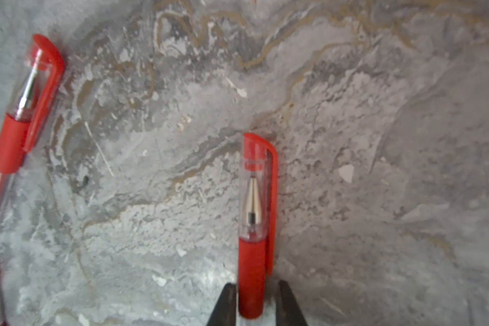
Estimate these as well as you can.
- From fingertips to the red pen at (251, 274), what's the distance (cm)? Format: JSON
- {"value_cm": 1.2}
